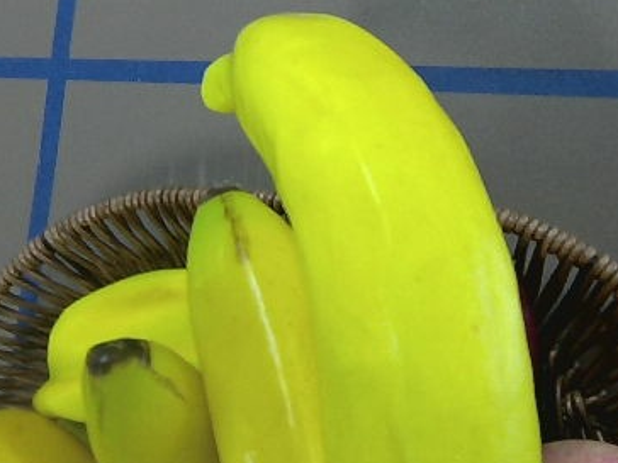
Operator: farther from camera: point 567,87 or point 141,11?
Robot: Point 141,11
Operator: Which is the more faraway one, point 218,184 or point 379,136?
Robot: Point 218,184
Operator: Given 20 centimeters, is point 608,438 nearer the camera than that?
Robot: No
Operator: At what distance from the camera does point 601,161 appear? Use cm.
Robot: Approximately 27.7 centimeters
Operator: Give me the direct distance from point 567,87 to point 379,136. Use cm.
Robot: Approximately 16.3 centimeters
